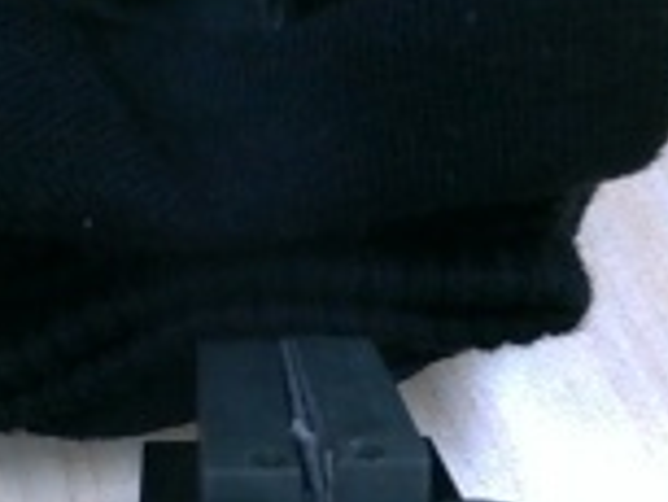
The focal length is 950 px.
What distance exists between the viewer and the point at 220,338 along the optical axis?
0.283ft

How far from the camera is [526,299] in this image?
0.297 ft

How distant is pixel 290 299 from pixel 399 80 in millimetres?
22

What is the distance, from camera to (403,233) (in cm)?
8.9

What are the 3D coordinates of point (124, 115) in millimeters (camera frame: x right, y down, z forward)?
(-17, -11, 77)

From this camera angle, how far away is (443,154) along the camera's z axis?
0.081 meters

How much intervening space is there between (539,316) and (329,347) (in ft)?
0.068

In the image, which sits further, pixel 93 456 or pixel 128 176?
pixel 93 456

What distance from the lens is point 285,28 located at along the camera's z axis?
79 mm

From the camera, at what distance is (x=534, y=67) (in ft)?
0.280

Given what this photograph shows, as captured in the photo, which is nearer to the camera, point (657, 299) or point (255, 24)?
point (255, 24)

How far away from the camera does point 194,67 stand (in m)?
0.078

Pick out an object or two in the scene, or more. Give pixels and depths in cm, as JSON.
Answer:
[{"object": "black sock", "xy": [141, 89], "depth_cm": 7.8}]

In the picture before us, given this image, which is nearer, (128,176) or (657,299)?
(128,176)

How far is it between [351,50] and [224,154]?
13 millimetres

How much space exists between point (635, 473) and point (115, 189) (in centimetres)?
7.3

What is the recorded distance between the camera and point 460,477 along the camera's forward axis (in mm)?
113

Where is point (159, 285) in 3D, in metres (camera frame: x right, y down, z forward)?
(-0.016, 0.003, 0.084)
